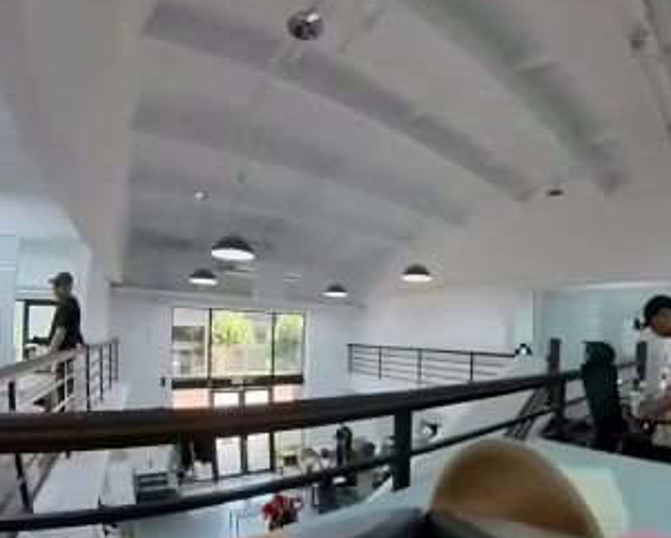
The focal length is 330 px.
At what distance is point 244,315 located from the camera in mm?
7861

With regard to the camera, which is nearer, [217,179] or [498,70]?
[498,70]

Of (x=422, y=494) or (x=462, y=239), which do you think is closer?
(x=422, y=494)

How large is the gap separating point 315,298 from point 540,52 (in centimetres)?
662.7

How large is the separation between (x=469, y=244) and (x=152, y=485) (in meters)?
8.75

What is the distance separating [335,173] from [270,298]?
133.33 inches

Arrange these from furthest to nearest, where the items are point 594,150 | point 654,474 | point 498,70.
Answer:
point 594,150
point 498,70
point 654,474

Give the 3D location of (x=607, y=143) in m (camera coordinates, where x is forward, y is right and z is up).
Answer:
(3.477, 3.374, 1.830)

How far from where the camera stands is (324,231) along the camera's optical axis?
25.595ft

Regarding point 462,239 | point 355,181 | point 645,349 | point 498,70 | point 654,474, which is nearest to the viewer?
point 654,474

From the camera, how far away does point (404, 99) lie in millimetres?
3846

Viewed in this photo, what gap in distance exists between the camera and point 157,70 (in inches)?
136.59

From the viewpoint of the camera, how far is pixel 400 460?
1076 millimetres

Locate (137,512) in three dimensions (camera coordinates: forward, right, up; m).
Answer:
(0.679, -0.534, -0.565)

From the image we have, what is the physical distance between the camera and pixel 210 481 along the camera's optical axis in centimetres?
762.1

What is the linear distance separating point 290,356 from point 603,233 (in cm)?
707.0

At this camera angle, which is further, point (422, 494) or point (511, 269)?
point (511, 269)

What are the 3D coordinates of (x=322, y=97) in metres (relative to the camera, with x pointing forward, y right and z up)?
(3.900, -0.208, 1.991)

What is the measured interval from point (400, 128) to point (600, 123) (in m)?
2.45

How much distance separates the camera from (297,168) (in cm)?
513.1

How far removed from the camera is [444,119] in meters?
4.08

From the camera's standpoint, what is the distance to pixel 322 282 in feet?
26.95

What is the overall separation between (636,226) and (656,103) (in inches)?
94.98
